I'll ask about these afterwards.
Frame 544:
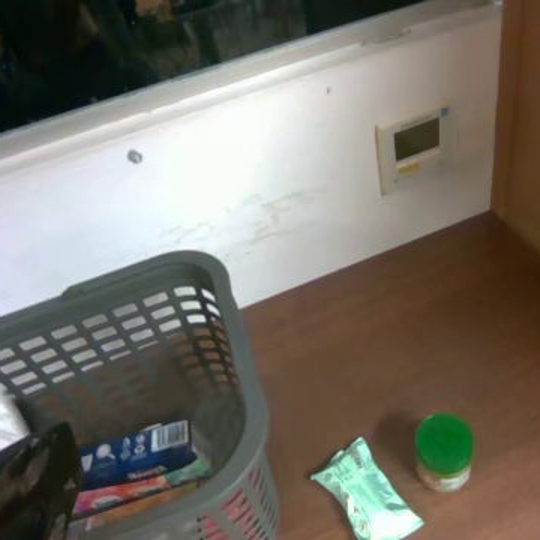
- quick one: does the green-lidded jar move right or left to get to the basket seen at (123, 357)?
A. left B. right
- A
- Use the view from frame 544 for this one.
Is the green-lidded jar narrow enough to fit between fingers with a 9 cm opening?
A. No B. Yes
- B
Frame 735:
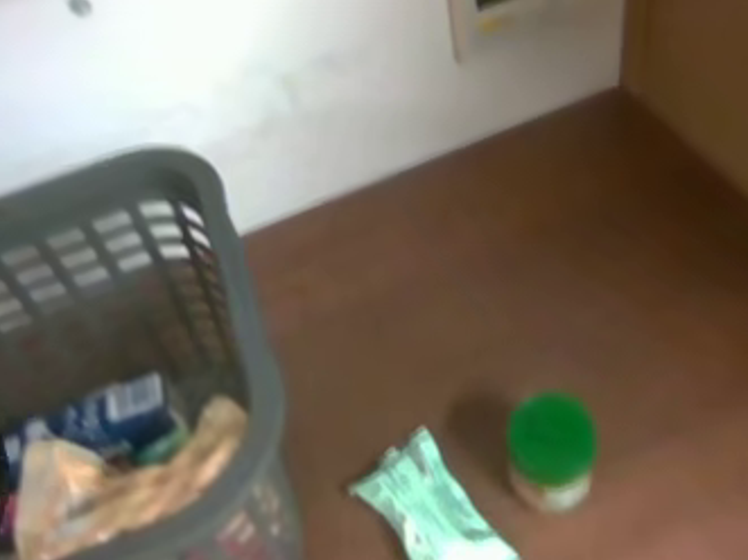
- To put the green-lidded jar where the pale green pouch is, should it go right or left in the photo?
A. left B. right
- A
